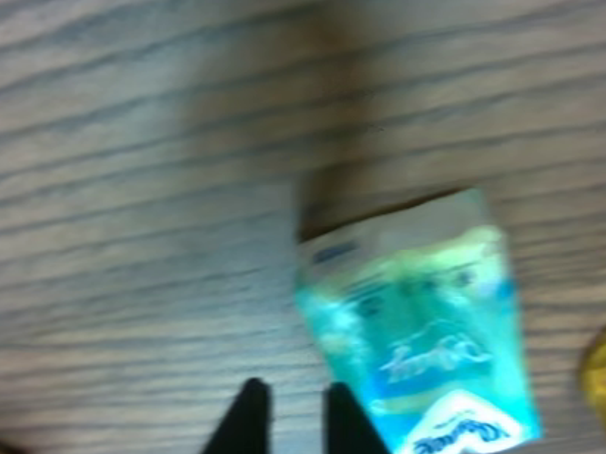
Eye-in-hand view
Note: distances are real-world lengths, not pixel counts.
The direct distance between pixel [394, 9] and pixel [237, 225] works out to 68 millimeters.
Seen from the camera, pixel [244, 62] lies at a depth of 114 millimeters.
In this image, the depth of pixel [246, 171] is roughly 126 millimeters.
